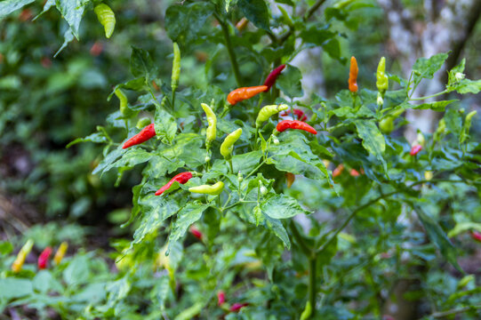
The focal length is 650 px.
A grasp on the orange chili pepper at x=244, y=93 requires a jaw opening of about one centimetre.
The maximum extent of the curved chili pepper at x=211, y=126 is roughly four centimetres.
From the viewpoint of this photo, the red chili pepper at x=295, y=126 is fifty-eight centimetres away.
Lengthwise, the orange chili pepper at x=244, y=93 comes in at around four centimetres.
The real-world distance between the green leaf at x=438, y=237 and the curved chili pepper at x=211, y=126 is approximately twenty-nine centimetres.
